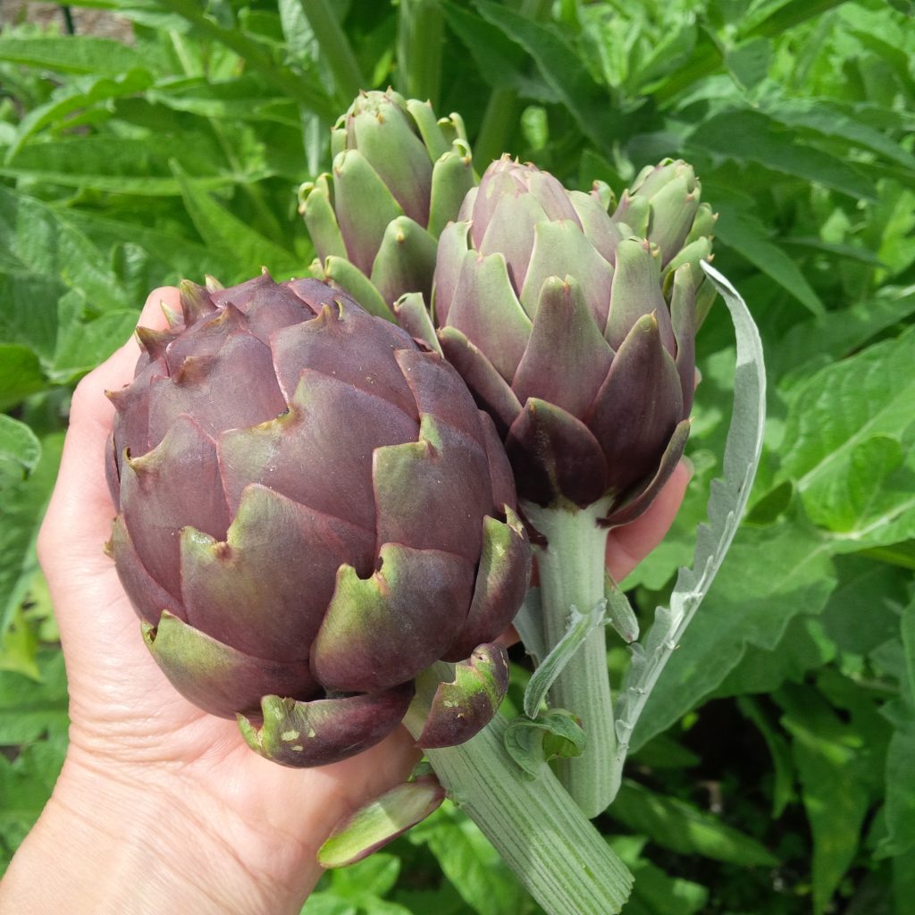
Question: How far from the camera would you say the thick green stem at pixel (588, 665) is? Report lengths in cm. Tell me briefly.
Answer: Around 35.2 cm.

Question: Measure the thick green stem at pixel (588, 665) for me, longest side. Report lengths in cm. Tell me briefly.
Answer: close to 7.2 cm

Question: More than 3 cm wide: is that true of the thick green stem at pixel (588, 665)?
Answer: No.

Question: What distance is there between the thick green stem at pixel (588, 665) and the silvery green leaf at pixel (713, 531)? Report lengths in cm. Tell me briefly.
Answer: ~4.5 cm

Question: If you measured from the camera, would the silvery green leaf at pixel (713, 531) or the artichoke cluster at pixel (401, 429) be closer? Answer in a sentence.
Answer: That's the artichoke cluster.

